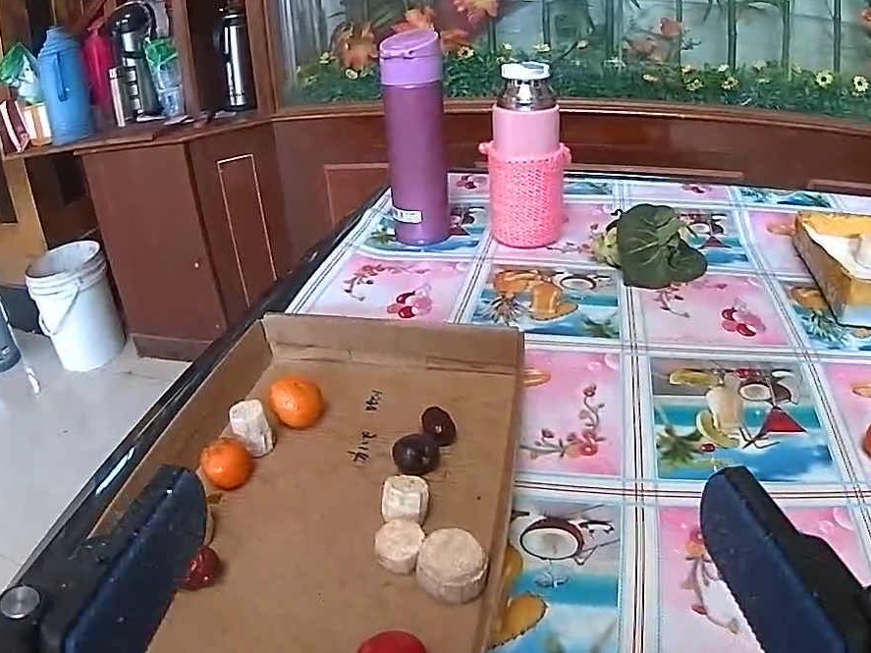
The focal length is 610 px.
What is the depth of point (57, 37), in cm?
138.5
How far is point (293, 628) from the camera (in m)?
0.253
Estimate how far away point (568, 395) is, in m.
0.412
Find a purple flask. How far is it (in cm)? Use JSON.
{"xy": [410, 57], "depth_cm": 55.9}
